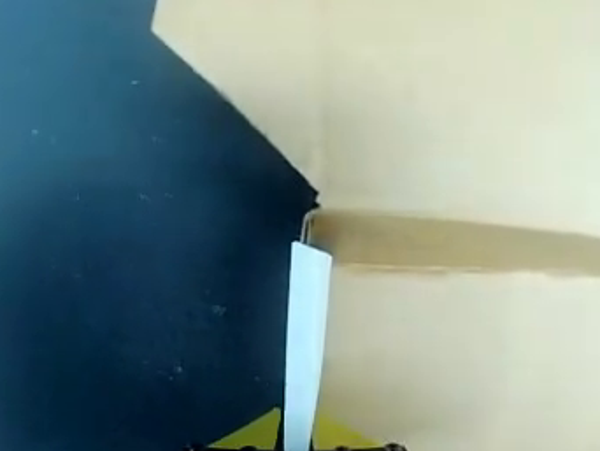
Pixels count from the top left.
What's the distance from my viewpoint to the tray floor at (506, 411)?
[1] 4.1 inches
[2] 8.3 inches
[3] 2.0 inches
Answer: [1] 4.1 inches
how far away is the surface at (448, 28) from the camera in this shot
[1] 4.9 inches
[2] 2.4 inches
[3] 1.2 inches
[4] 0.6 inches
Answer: [1] 4.9 inches
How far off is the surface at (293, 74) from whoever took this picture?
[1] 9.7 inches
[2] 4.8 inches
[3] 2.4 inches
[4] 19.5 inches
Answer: [2] 4.8 inches
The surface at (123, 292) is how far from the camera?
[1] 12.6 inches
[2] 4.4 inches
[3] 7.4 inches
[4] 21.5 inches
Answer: [2] 4.4 inches
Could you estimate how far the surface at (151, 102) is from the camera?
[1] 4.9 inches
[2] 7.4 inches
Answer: [1] 4.9 inches
